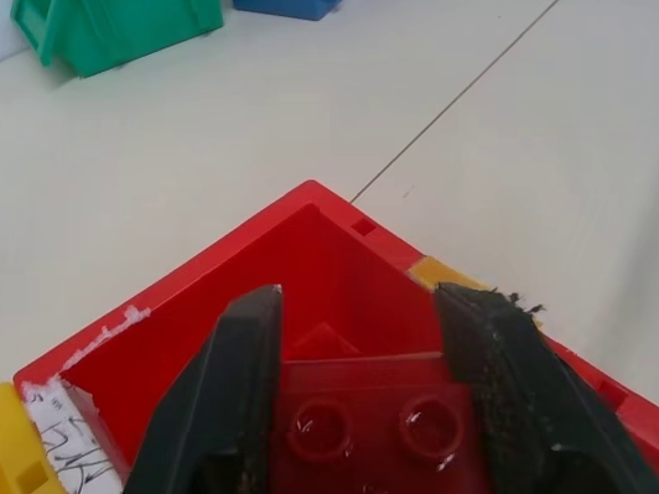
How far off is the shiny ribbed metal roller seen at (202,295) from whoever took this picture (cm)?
I can't tell, because I don't see any shiny ribbed metal roller.

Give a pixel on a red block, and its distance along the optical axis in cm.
(384,452), 7.1 cm

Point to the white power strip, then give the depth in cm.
I can't tell, because I don't see any white power strip.

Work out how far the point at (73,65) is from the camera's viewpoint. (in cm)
The point at (73,65) sits about 43.6 cm away.

